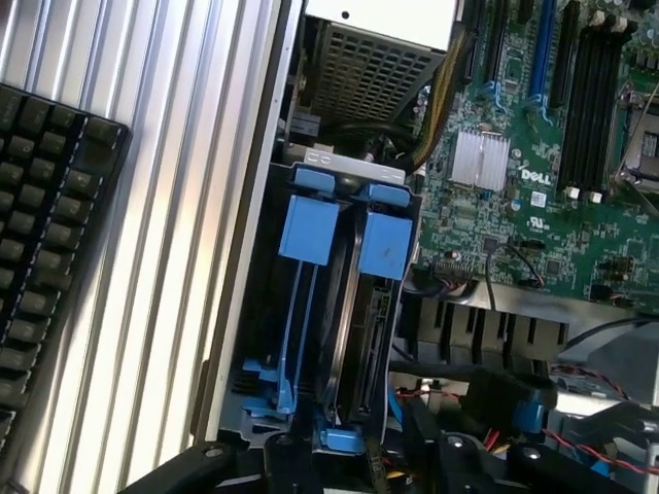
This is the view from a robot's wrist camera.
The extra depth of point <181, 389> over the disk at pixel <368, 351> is 14cm.
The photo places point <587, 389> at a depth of 26cm.
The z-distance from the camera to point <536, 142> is 33cm.
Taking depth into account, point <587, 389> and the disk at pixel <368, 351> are 18cm apart.
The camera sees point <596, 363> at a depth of 29cm.
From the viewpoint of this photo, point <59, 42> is 30cm away.
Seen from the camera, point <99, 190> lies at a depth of 28cm.
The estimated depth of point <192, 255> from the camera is 31cm.
